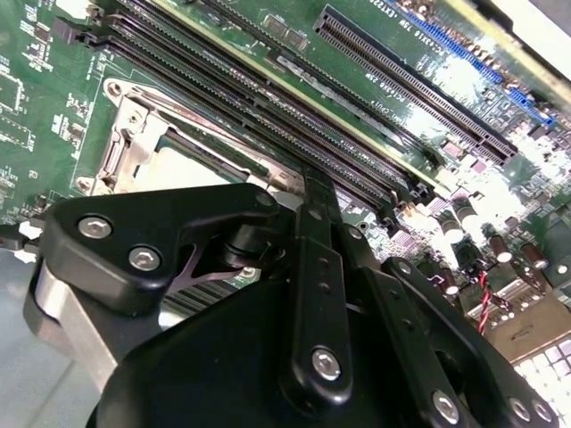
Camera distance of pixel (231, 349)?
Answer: 0.066 metres
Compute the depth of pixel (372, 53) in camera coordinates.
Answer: 0.120 metres
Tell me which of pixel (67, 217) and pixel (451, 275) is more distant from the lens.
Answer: Pixel (451, 275)
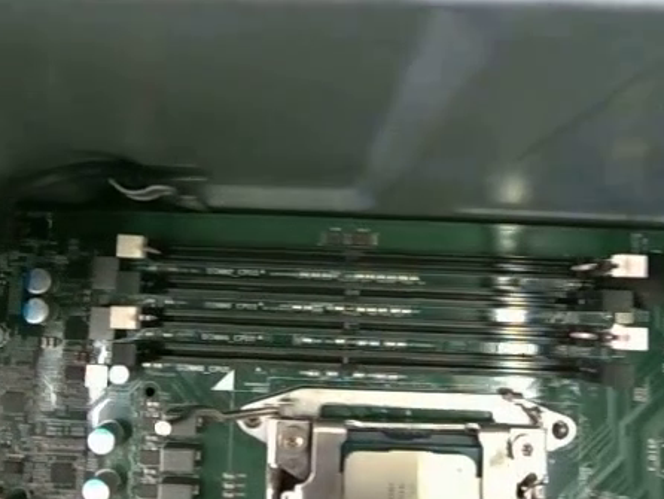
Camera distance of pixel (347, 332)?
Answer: 0.181 metres
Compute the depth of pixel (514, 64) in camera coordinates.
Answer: 0.080 metres
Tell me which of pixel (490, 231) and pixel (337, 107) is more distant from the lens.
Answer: Pixel (490, 231)
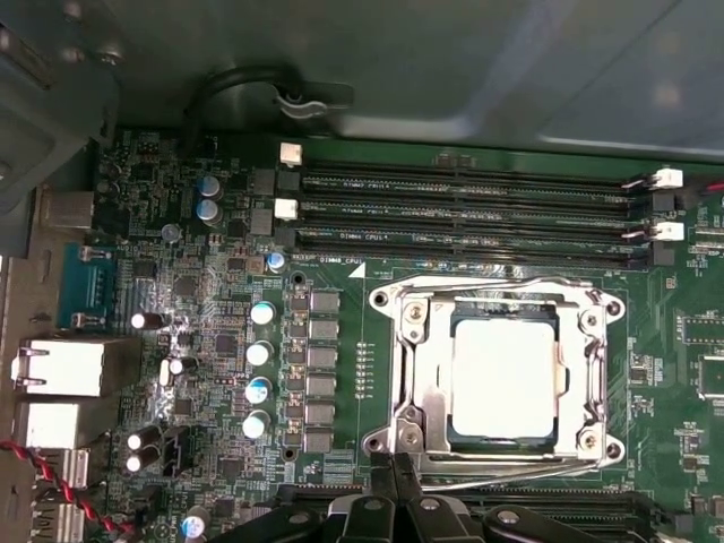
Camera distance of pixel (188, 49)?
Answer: 0.126 metres
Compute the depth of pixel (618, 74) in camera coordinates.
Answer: 0.128 metres
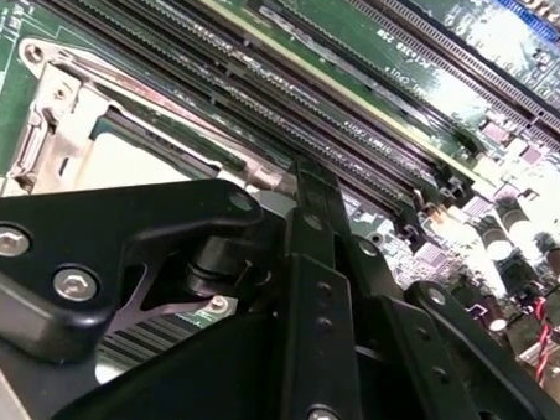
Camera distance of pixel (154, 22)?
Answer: 0.139 metres
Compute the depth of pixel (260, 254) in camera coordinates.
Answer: 0.112 metres
